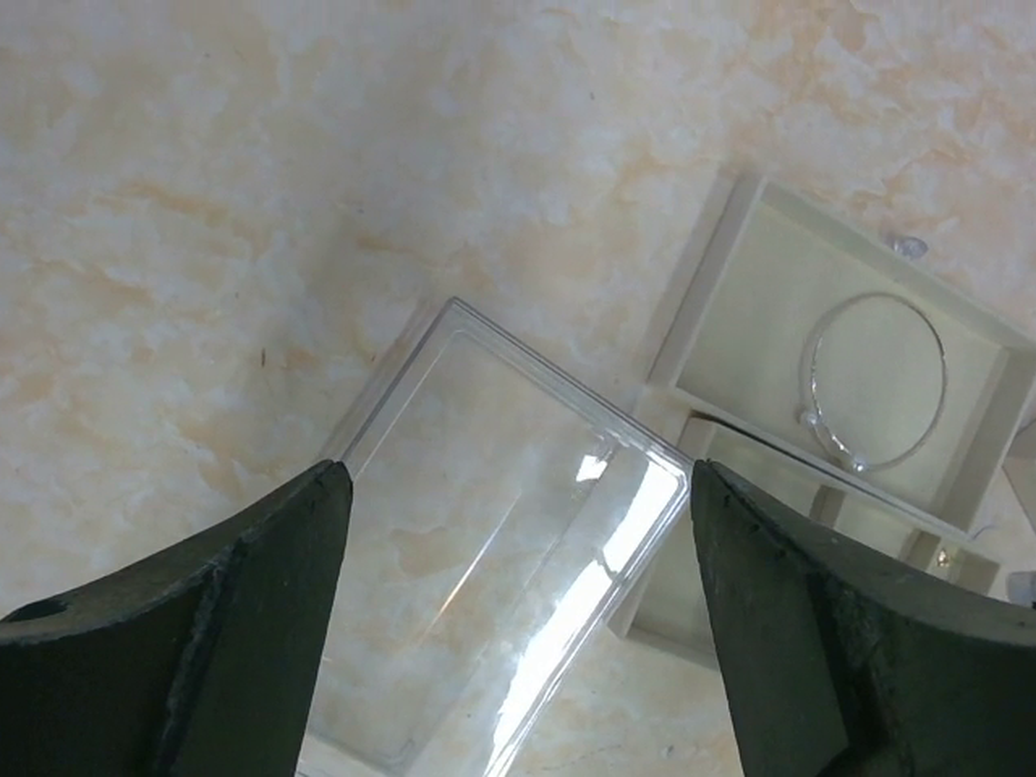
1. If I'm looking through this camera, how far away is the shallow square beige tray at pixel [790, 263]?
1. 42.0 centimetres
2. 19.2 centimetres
1
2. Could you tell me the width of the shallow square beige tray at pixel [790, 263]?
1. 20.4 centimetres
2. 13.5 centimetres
2
